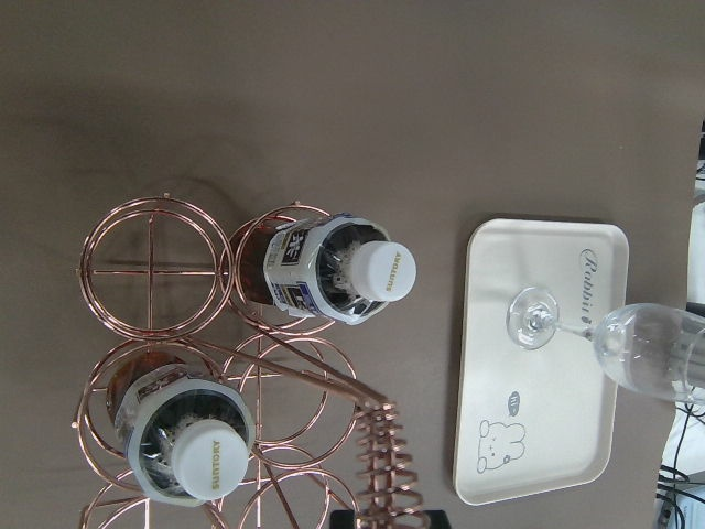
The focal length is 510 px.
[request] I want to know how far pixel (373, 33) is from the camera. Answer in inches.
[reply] 18.5 in
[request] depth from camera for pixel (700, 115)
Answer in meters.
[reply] 0.640 m
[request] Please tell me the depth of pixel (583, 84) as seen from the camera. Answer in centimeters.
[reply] 56.7 cm
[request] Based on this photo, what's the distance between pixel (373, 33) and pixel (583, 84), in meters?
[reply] 0.255 m
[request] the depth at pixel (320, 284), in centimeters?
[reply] 29.0 cm
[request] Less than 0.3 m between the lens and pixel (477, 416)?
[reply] No
